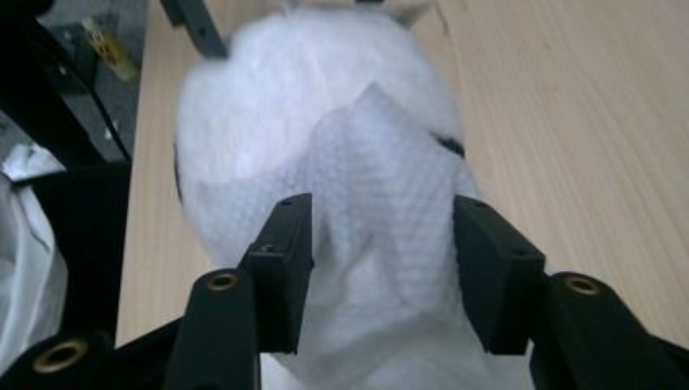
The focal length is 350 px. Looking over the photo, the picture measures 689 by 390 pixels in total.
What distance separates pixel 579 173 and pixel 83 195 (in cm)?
44.5

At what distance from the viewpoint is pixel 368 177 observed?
0.10 metres

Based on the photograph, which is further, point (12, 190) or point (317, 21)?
point (12, 190)

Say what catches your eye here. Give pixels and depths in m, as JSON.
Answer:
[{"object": "white wet wipe", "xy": [382, 186], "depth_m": 0.094}]

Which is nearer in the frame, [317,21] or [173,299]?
[317,21]

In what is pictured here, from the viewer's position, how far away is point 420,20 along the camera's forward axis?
313mm

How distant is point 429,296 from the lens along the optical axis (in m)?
0.09

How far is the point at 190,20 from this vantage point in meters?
0.13

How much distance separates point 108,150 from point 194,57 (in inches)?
36.40

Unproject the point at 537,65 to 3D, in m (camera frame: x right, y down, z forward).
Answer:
(0.159, -0.107, 0.290)

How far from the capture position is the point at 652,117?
268 mm

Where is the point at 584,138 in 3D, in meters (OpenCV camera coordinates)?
(0.178, -0.042, 0.261)

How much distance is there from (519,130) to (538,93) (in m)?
0.04

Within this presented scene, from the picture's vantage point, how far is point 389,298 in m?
0.10

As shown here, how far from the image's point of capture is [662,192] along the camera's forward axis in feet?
0.80

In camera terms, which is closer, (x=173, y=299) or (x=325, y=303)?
(x=325, y=303)

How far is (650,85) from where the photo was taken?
28.0 centimetres
